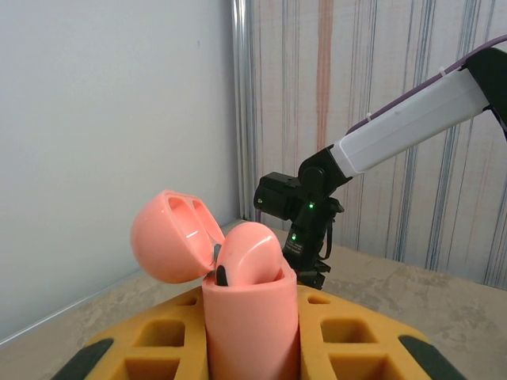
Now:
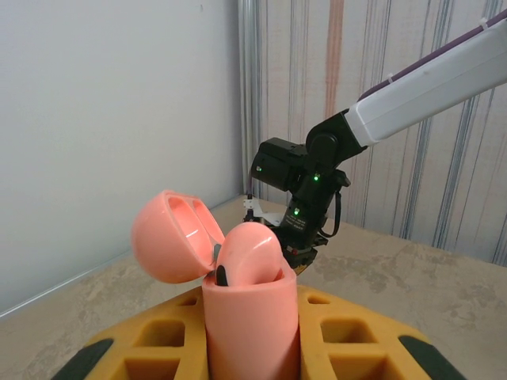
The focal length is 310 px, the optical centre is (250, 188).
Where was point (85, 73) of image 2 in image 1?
[89, 106]
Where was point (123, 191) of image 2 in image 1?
[123, 217]
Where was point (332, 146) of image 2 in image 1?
[320, 178]
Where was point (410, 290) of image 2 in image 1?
[403, 312]
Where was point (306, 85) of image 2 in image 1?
[299, 114]
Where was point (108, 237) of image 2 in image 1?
[107, 263]
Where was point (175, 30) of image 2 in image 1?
[174, 65]
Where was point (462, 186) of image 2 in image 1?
[450, 209]
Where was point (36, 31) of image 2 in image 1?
[44, 70]
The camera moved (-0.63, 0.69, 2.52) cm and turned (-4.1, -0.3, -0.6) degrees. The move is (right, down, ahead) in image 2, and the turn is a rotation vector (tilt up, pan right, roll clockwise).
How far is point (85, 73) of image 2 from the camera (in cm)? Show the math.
Match in image 1: (89, 106)
Lens distortion: small
With the camera's turn undone = (89, 106) rotated by (4.1, 0.3, 0.6) degrees = (89, 80)
Disparity in y = 80 - 73 = 7 px, too small to triangulate
Estimated depth ≈ 60.8 cm
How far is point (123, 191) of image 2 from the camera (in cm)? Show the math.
Match in image 1: (123, 217)
Lens distortion: small
With the camera's turn undone = (123, 217) rotated by (4.1, 0.3, 0.6) degrees = (125, 193)
Disparity in x = 125 - 123 = 2 px, too small to triangulate
Estimated depth ≈ 73.9 cm
